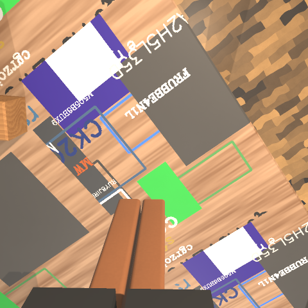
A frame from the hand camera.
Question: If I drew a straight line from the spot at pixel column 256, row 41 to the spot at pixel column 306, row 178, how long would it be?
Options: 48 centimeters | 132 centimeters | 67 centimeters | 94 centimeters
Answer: 67 centimeters

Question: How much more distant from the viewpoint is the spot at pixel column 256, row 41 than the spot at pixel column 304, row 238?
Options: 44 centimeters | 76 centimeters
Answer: 76 centimeters

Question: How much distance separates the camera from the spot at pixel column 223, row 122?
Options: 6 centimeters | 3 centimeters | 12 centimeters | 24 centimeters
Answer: 24 centimeters

